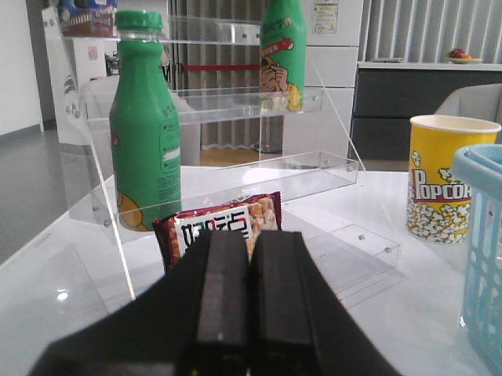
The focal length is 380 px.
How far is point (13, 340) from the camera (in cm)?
37.9
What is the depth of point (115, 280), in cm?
48.0
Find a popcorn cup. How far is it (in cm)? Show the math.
Pixel: (438, 205)
Edges: (443, 243), (456, 117)
Apparent size = √((456 − 443)² + (243 − 117)²) = 127 px
Real size ≈ 19.9 cm
Distance from the camera = focal length × real size / apparent size = 380 × 19.9 / 127 = 59.5 cm
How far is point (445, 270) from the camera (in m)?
0.515
